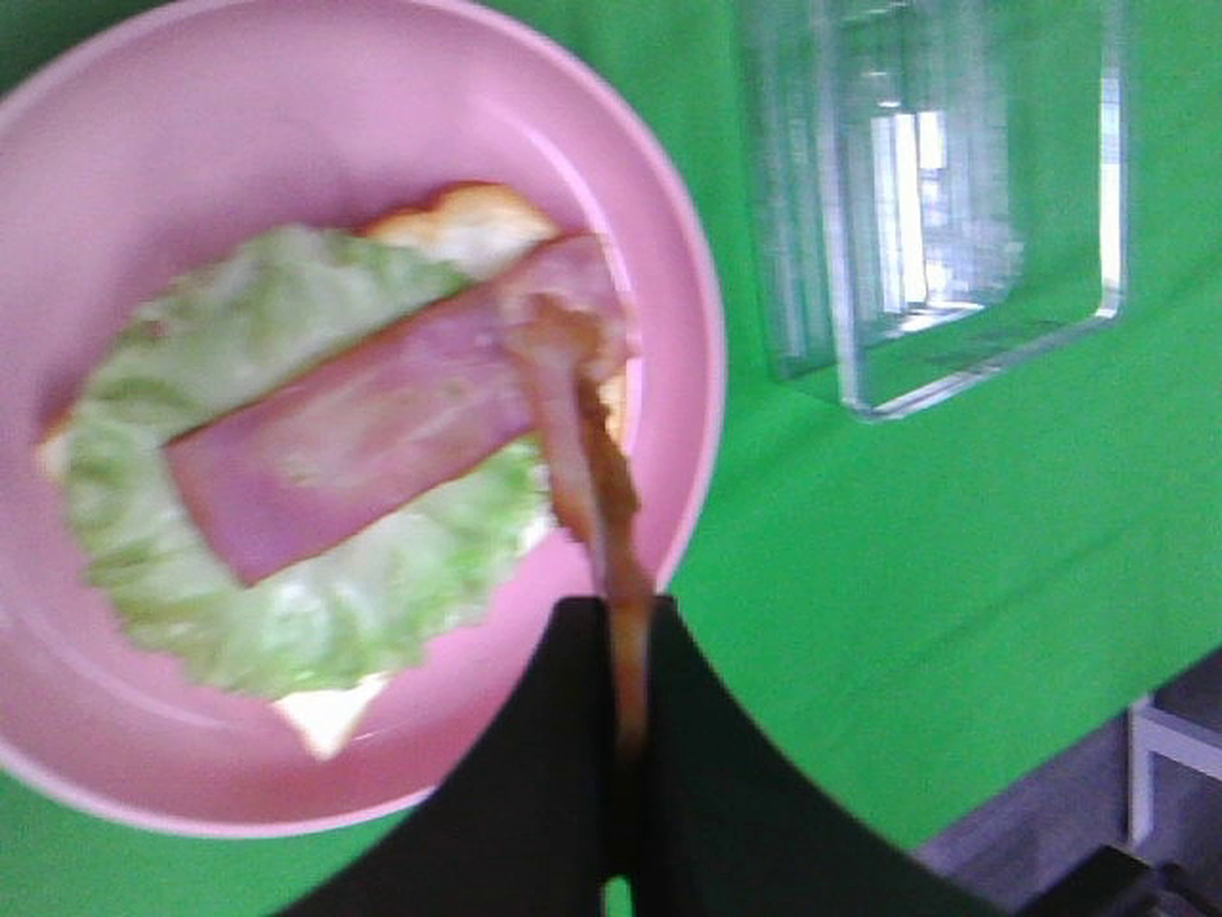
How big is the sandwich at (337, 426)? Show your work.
Physical size ≈ 14.4 cm
Edge pixels: (159, 653), (520, 196)
Size in pixels = √((520 − 159)² + (653 − 196)²) = 582 px
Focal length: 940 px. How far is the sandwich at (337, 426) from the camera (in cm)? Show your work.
Depth = focal length × physical size ÷ size in pixels = 940 × 14.4 ÷ 582 = 23.3 cm
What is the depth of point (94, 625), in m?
0.23
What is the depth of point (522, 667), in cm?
28.2
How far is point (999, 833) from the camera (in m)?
1.68
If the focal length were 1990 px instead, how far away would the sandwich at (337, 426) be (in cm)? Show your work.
Depth = focal length × physical size ÷ size in pixels = 1990 × 14.4 ÷ 582 = 49.2 cm
